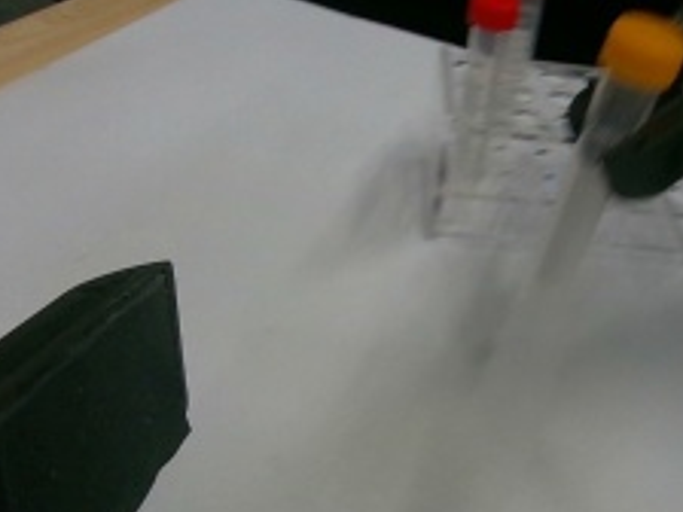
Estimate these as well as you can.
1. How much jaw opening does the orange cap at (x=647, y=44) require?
20 mm.
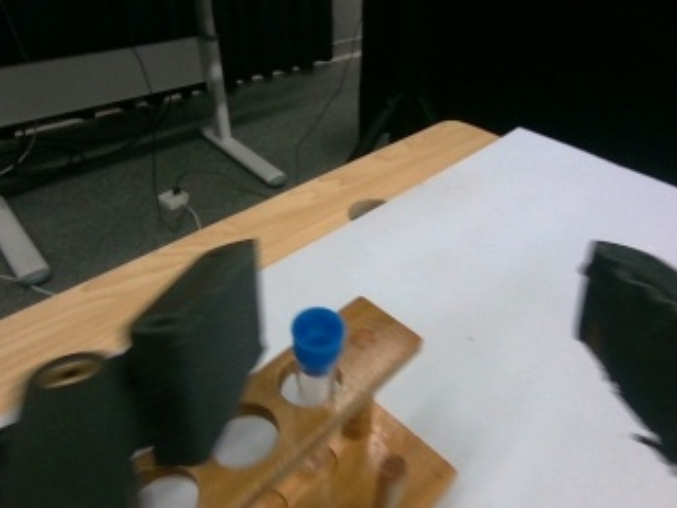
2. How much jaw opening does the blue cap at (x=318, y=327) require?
14 mm.
